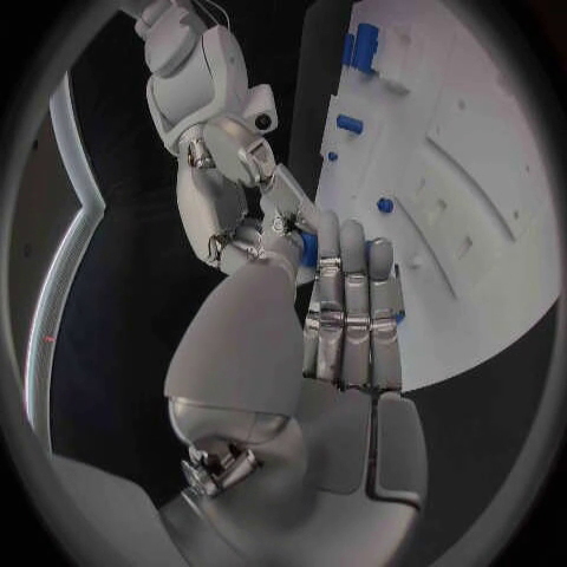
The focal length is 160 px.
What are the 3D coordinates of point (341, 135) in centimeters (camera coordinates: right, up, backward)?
(9.1, 19.5, -21.3)

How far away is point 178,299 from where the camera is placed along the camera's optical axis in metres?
0.641

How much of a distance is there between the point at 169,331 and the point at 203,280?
24.2cm

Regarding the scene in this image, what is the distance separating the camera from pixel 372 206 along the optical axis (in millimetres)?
189

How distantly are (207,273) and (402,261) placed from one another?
2.471 ft

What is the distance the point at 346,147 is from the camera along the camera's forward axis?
0.689 ft

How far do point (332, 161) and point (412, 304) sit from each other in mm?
233

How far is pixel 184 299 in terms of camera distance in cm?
64.3

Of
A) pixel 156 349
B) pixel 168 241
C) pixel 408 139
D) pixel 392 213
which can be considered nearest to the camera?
pixel 408 139

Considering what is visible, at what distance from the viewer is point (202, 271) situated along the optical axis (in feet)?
2.347

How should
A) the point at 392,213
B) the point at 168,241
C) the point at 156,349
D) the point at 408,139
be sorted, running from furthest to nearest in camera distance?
the point at 168,241 → the point at 156,349 → the point at 392,213 → the point at 408,139

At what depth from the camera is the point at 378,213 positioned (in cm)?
18.0

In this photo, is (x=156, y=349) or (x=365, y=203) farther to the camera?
(x=156, y=349)

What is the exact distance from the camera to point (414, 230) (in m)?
0.130

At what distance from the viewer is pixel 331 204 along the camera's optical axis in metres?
0.302

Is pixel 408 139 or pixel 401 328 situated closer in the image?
pixel 408 139

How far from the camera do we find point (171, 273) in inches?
27.59

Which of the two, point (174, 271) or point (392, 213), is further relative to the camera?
point (174, 271)

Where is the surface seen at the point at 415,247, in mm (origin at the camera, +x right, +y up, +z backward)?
(130, 30, -130)

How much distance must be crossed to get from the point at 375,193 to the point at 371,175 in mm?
21

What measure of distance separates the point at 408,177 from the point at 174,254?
3.199 ft

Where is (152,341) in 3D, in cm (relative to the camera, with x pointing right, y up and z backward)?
(-57.6, -20.0, -53.8)

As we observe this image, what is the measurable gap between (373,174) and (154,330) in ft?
2.778
